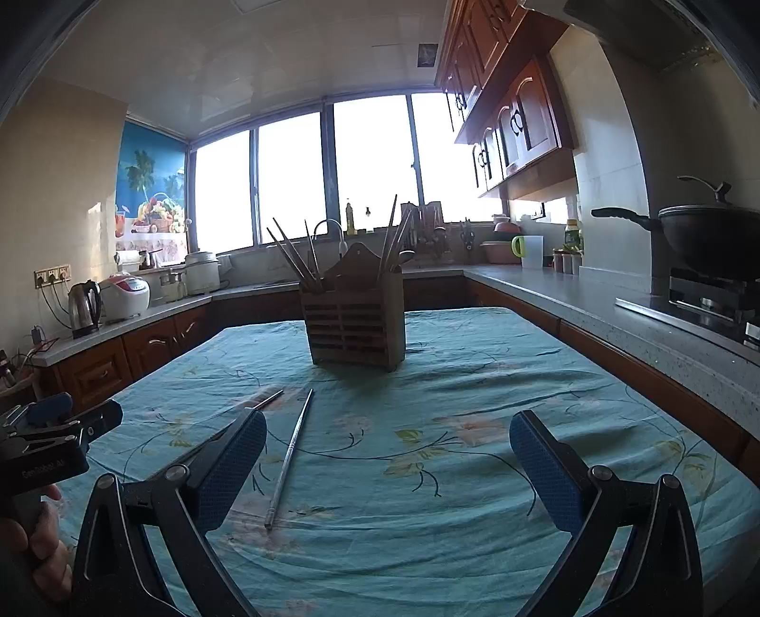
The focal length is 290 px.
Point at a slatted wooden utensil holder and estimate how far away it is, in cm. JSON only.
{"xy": [355, 322], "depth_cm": 41.3}
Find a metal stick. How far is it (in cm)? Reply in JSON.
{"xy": [291, 446], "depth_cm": 24.4}
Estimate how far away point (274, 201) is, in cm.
207.2
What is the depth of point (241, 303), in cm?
149.4
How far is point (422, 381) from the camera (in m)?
0.365
